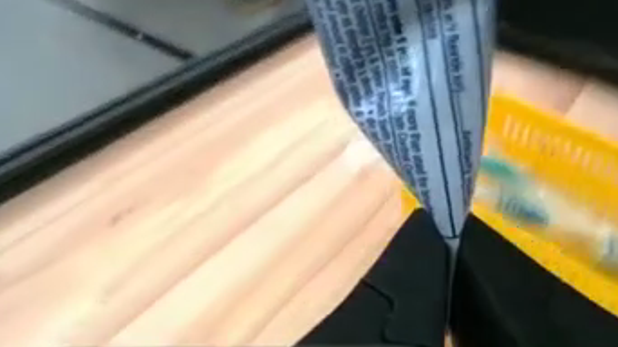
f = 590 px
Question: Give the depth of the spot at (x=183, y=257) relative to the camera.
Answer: 33.8cm

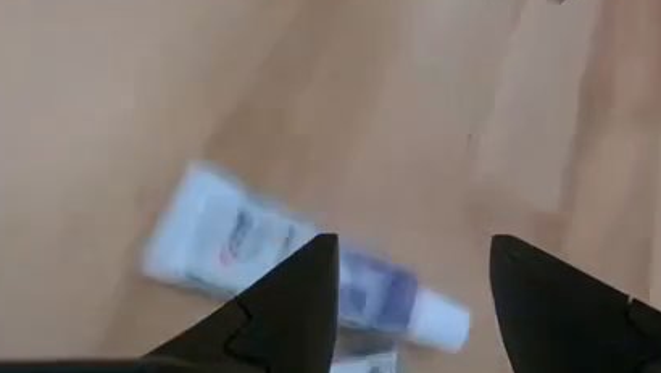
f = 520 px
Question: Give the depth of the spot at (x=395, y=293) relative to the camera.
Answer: 16.5cm

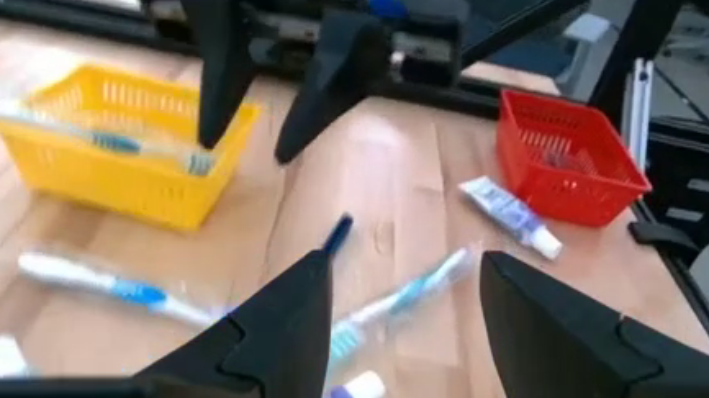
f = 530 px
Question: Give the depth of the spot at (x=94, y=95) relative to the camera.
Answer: 42.3cm

